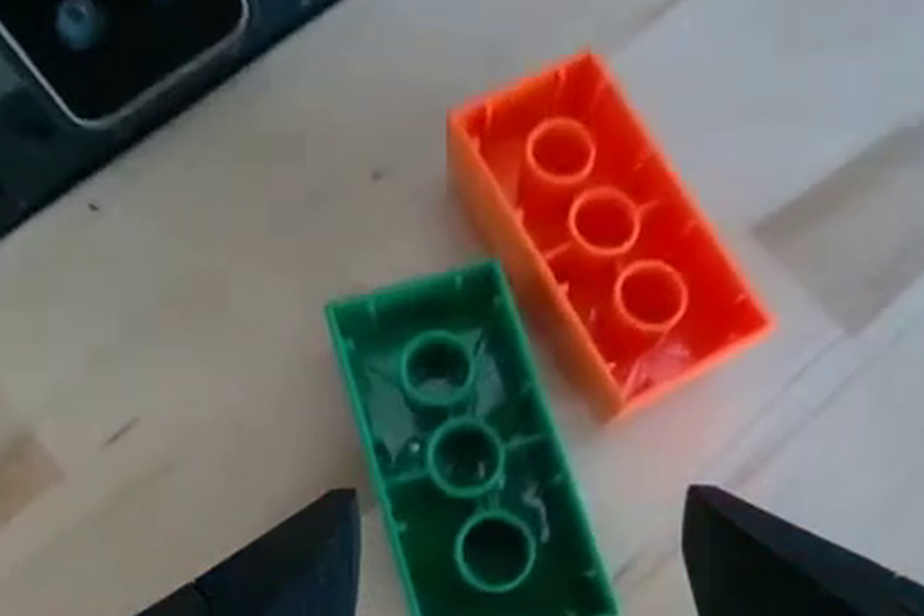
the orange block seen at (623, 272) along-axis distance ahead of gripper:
3.4 centimetres
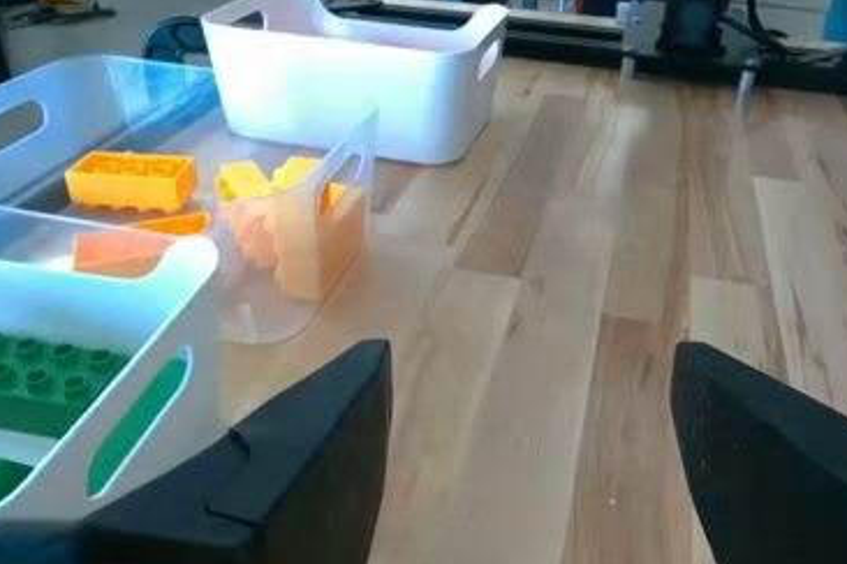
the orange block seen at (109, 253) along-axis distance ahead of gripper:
21.5 centimetres
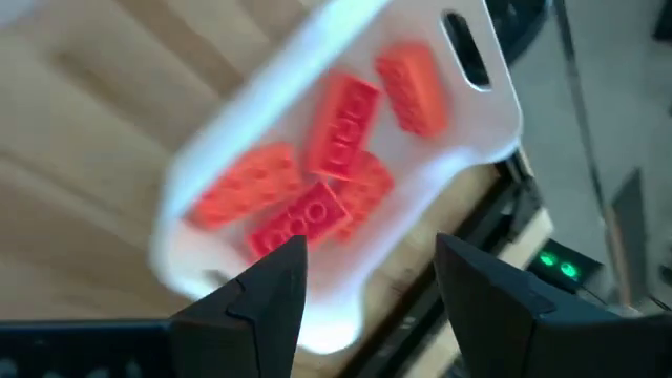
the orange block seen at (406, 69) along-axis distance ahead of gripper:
13.8 centimetres
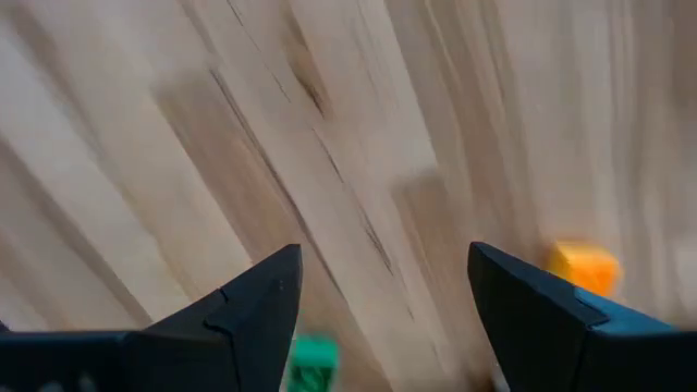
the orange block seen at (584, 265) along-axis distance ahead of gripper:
10.1 centimetres
